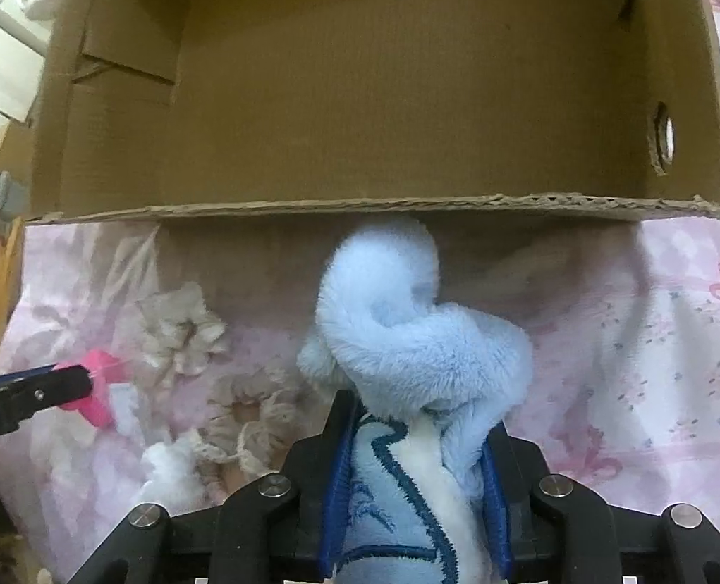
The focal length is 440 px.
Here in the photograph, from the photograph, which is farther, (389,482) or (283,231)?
(283,231)

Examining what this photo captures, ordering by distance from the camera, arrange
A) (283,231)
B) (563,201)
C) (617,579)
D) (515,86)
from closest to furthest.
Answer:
1. (617,579)
2. (563,201)
3. (515,86)
4. (283,231)

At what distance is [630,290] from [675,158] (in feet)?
0.19

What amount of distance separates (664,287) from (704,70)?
0.09m

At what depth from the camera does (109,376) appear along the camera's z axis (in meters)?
0.21

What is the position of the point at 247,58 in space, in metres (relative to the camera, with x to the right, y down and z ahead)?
(-0.072, -0.141, 0.231)

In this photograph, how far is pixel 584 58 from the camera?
0.504ft

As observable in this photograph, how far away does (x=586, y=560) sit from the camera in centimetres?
5.1

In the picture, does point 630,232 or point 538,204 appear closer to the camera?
point 538,204

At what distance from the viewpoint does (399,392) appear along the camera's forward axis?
0.284 feet

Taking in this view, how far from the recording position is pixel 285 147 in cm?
21.9

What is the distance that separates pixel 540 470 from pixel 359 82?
0.626 feet

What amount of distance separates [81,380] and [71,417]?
0.08 meters

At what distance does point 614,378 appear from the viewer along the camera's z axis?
0.425 ft

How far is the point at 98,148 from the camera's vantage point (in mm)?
216

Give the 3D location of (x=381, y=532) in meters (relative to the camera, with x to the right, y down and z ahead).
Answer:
(0.003, 0.048, 0.077)

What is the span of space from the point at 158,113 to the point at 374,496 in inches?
10.78

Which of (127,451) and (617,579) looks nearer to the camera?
(617,579)

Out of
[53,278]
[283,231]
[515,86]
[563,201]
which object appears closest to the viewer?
[563,201]

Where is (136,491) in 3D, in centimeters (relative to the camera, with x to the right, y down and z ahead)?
(-13.0, 11.0, 20.3)

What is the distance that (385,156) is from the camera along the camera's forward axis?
0.640 ft

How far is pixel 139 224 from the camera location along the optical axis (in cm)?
26.5

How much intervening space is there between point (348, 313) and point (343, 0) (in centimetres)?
20.0
